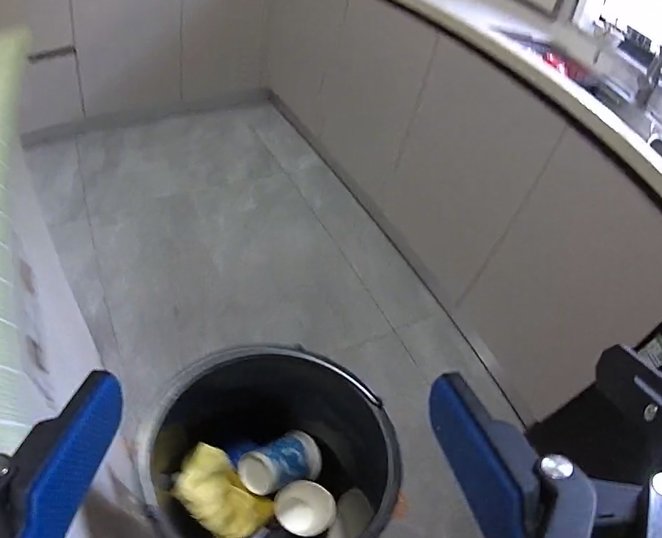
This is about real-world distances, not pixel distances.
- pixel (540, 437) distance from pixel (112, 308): 131 centimeters.
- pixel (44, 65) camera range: 128 centimeters.
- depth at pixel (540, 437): 109 centimeters.
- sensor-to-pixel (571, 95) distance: 76 centimeters.
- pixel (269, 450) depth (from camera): 49 centimeters.
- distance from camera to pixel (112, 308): 116 centimeters.
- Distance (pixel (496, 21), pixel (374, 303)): 96 centimeters.
